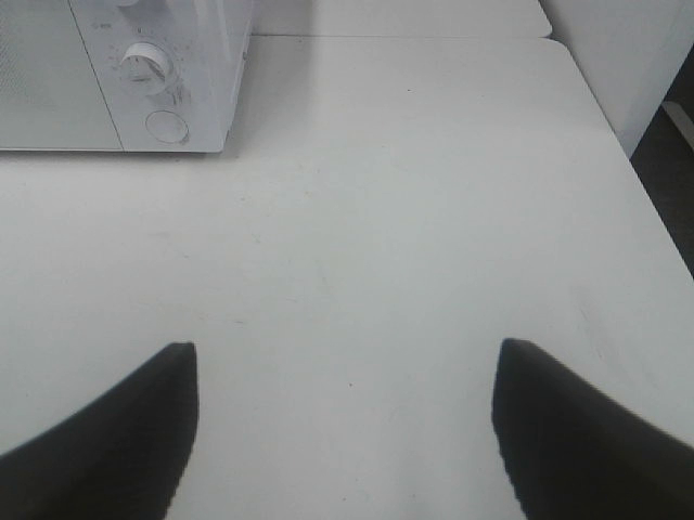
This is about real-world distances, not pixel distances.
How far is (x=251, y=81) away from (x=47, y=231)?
274 millimetres

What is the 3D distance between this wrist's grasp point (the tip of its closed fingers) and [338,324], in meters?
0.292

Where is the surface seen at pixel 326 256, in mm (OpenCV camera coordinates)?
(-17, 14, 454)

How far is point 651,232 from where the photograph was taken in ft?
1.587

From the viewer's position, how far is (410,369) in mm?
387

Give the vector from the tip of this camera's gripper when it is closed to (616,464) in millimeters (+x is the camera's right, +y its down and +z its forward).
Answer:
(36, -1, -46)

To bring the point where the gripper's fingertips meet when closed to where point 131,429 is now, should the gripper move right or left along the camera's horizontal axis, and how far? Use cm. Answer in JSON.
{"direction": "left", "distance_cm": 3.3}

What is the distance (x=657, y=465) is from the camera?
0.236 feet

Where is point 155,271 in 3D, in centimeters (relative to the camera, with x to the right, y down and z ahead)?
(-15.5, 2.6, 44.0)

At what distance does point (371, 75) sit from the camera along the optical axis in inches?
24.98

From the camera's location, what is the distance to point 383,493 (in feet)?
1.094

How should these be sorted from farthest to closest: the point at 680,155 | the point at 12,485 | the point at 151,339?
the point at 680,155 > the point at 151,339 > the point at 12,485

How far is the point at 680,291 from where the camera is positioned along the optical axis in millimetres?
441

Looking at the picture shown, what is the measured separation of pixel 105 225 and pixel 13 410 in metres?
0.166

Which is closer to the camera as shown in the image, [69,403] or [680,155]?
[69,403]

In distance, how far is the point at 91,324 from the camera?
40.7 centimetres

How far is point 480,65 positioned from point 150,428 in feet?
2.106

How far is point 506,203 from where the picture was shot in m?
0.502

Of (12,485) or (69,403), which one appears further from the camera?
(69,403)

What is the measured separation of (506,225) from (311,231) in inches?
6.83

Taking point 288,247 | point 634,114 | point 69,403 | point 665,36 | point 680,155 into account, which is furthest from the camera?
point 680,155

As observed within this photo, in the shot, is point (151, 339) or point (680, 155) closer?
point (151, 339)

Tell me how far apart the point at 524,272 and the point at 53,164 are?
44.3cm

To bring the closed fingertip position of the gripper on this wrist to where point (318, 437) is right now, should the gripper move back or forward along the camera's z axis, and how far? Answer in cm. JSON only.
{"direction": "forward", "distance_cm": 23.4}

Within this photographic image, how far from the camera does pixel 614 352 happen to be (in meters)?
0.402

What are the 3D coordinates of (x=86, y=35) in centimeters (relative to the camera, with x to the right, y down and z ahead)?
(-20.1, -15.8, 42.2)

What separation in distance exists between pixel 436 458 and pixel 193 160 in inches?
13.76
